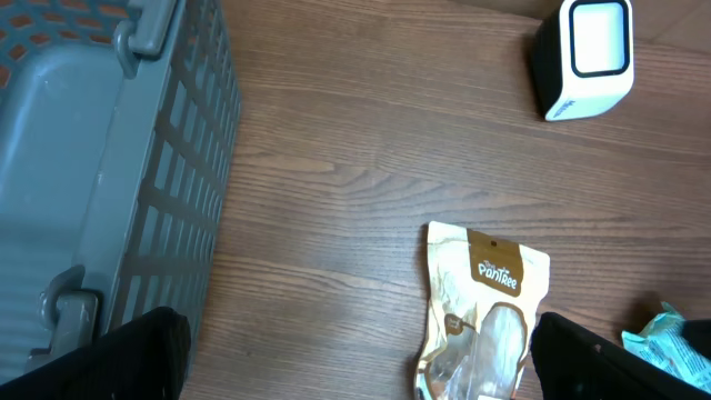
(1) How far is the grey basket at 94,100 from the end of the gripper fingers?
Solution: 43.8 centimeters
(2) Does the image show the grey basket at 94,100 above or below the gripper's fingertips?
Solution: above
